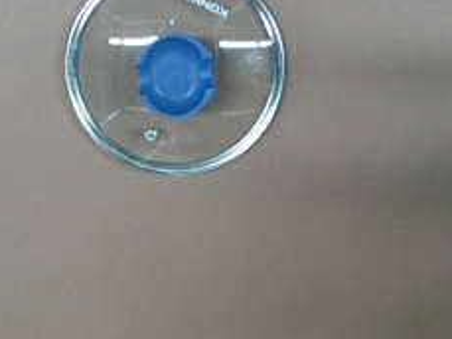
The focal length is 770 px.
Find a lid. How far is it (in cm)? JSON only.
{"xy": [176, 48], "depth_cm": 55.4}
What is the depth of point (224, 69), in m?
0.616
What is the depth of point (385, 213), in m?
0.641
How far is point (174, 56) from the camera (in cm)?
55.4
